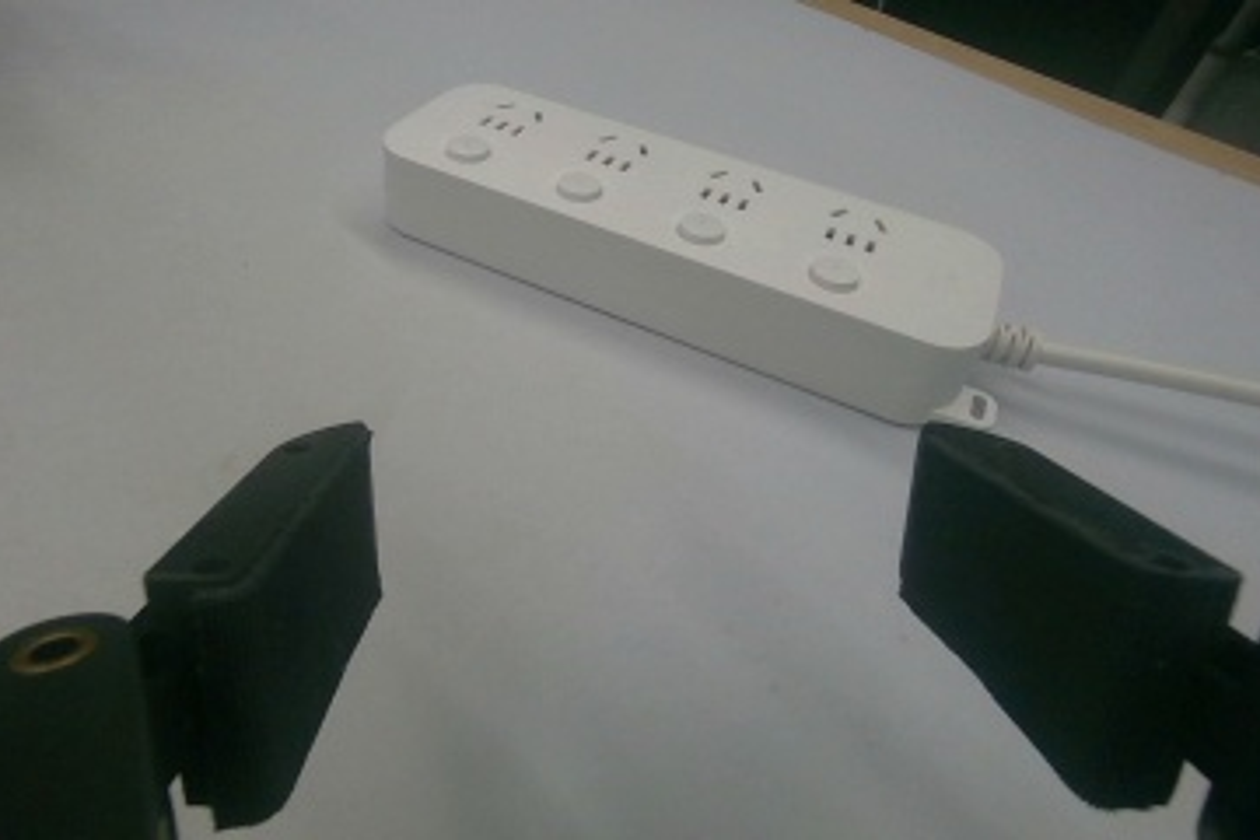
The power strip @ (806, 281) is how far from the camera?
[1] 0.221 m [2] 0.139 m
[1] 0.221 m
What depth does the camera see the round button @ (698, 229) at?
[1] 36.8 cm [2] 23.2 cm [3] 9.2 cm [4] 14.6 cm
[2] 23.2 cm
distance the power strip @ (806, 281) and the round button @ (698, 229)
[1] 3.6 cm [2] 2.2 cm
[1] 3.6 cm
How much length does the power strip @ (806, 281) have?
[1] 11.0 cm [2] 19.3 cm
[2] 19.3 cm
